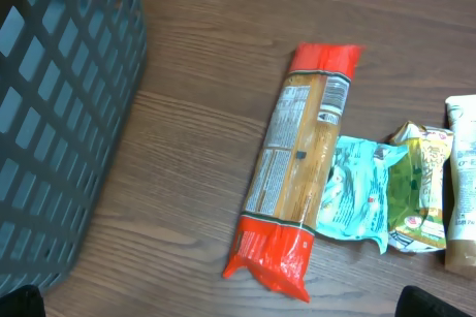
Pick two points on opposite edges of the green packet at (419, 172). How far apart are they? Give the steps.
True span ≈ 13.1 cm
Edges: (414, 251), (422, 126)
Apparent span = √((422 − 414)² + (251 − 126)²) = 125 px
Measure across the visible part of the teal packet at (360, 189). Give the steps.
True span ≈ 11.0 cm
Edges: (350, 240), (371, 141)
Apparent span = √((371 − 350)² + (240 − 141)²) = 101 px
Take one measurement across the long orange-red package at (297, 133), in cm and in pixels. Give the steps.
True span ≈ 28.0 cm
Edges: (266, 285), (316, 45)
Apparent span = √((316 − 266)² + (285 − 45)²) = 245 px
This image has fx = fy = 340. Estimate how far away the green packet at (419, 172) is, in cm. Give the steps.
Distance = focal length × true span / apparent span = 340 × 13.1 / 125 = 35.6 cm
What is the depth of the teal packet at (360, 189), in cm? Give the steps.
Distance = focal length × true span / apparent span = 340 × 11.0 / 101 = 37.0 cm
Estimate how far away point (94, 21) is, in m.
0.263
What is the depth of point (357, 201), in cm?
34.1
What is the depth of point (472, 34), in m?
0.437
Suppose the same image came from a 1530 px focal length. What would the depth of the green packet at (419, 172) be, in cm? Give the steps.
Distance = focal length × true span / apparent span = 1530 × 13.1 / 125 = 160.3 cm
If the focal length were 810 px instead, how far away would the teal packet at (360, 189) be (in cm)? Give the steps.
Distance = focal length × true span / apparent span = 810 × 11.0 / 101 = 88.2 cm
